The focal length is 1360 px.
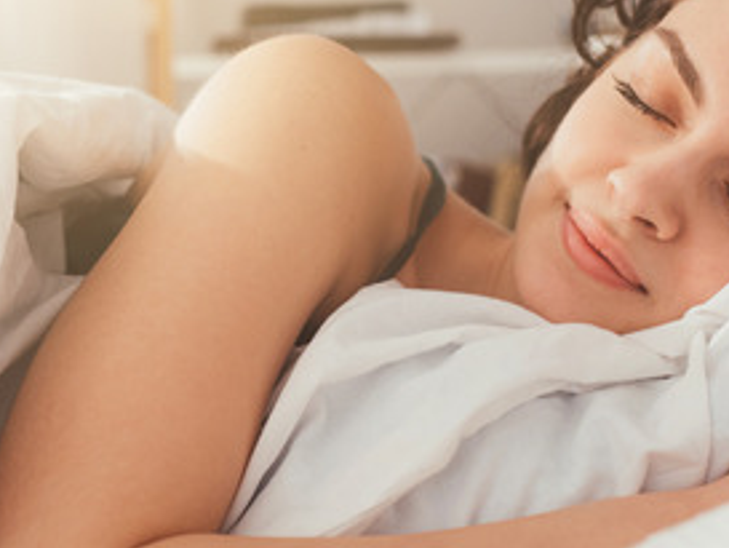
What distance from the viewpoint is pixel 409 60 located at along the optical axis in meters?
2.02

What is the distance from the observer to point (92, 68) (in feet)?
7.05

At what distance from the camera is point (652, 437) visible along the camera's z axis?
0.66m

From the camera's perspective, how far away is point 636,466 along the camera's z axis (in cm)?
64

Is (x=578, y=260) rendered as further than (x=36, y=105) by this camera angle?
Yes

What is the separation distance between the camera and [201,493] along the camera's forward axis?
22.7 inches

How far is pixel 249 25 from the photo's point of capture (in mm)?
2073

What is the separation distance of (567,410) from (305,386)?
5.3 inches

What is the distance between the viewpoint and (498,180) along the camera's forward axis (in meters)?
1.90

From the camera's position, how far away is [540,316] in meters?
0.82

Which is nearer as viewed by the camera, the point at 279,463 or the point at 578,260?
the point at 279,463

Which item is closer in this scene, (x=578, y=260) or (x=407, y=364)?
(x=407, y=364)

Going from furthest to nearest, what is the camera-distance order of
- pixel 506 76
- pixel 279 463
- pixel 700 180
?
1. pixel 506 76
2. pixel 700 180
3. pixel 279 463

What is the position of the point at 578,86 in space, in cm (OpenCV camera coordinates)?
(16, -14, 105)

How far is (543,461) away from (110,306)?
0.22 meters

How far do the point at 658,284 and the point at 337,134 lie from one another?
21 cm

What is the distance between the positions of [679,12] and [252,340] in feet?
1.31

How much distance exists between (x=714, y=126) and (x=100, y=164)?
13.6 inches

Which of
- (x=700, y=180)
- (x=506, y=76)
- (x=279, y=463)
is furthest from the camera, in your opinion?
(x=506, y=76)

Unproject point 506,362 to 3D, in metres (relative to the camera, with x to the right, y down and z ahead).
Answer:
(0.07, 0.04, 0.65)

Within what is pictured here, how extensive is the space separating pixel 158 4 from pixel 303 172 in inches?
57.6

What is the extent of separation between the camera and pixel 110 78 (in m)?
2.19

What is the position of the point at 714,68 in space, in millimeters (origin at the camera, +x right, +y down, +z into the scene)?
(201, -119, 803)
